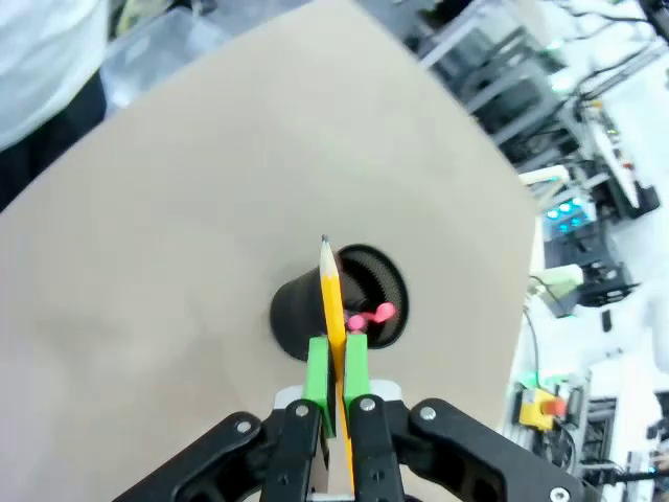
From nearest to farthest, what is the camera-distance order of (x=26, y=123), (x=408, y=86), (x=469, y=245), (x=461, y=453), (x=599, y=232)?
(x=461, y=453) → (x=26, y=123) → (x=469, y=245) → (x=408, y=86) → (x=599, y=232)

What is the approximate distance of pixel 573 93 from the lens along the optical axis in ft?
5.58

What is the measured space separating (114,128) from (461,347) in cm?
47.5

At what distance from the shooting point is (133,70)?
1.22 metres

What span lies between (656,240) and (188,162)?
3.72 m

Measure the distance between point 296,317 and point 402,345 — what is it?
0.16m

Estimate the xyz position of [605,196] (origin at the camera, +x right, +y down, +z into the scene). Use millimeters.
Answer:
(2248, -531, 2585)

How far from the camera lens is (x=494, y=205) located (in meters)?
0.62

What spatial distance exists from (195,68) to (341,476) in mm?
455

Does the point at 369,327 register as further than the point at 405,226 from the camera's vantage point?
No

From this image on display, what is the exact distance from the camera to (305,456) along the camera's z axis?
0.09 meters

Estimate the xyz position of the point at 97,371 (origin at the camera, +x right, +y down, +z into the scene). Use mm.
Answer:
(-187, 88, 247)

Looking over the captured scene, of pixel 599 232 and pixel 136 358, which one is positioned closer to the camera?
pixel 136 358

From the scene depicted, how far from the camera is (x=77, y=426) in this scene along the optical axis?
0.22 meters

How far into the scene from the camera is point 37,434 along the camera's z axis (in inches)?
7.93

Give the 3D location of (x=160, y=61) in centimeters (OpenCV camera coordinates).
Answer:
(-72.9, -81.9, 129.8)

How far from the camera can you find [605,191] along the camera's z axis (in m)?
2.58

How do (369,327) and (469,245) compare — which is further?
(469,245)

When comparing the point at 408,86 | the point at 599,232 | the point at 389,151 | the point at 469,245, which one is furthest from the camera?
the point at 599,232

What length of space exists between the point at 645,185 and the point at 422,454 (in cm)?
263.6

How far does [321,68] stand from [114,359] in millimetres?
445

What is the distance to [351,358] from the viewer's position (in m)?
0.13

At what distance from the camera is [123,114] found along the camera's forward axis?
318 mm
